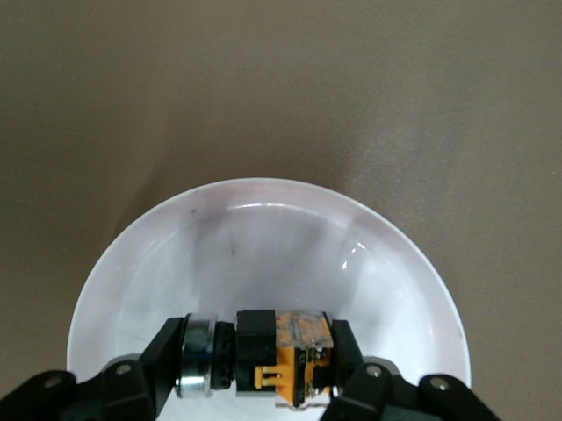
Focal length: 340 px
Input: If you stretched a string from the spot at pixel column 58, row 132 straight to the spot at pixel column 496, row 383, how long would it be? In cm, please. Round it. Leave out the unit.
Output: 26
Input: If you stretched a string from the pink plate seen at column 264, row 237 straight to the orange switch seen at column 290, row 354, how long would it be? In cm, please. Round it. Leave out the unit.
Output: 6
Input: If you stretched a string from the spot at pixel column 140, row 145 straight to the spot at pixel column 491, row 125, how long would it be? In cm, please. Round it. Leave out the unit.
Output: 17
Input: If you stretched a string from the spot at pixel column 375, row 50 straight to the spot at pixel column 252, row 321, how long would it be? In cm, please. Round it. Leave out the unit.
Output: 14
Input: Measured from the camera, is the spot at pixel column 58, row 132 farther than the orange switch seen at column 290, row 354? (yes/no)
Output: Yes.
